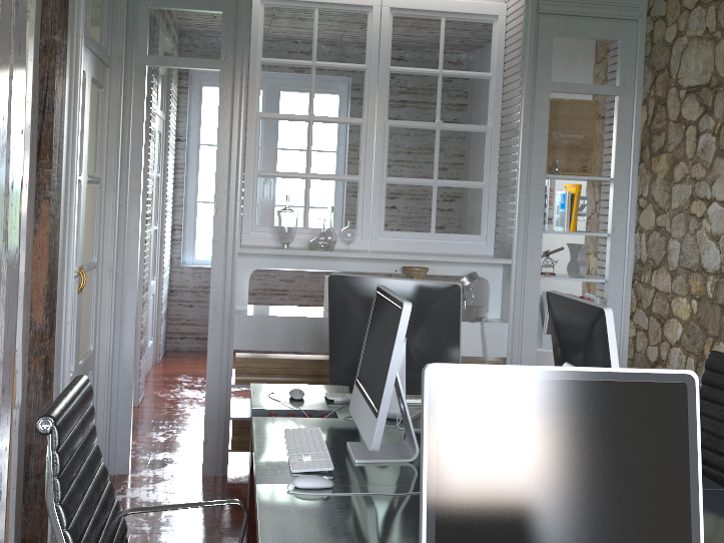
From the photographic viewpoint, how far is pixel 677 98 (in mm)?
4492

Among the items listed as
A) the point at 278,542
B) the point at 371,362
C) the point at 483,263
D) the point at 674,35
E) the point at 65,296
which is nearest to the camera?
the point at 278,542

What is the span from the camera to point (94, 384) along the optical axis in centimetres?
443

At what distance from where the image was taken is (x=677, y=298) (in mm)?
4435

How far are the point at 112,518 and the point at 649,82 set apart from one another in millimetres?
3797

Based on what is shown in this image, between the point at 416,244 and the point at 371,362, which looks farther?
the point at 416,244

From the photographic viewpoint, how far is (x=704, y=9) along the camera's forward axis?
4.24 metres

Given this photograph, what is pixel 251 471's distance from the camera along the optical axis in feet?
9.88

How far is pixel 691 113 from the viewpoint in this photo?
435cm

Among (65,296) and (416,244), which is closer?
(65,296)

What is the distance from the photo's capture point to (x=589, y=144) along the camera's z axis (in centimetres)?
501

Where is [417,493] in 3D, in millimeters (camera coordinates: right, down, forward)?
(142, 573, 2335)

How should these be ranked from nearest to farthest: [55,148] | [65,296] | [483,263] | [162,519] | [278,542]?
[278,542], [55,148], [65,296], [162,519], [483,263]

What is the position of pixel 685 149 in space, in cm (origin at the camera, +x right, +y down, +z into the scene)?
(160, -60, 440)

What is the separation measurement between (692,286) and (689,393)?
2.94m

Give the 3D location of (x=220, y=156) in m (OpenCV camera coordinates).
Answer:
(-0.74, -0.60, 4.60)

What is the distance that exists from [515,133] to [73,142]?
2513 millimetres

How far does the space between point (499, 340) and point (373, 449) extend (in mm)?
2577

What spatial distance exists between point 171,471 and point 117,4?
7.99 ft

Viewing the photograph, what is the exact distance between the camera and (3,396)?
266 centimetres

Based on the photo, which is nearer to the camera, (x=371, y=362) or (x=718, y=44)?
(x=371, y=362)

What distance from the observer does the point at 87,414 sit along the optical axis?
2114 millimetres

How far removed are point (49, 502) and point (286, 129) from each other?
344 cm
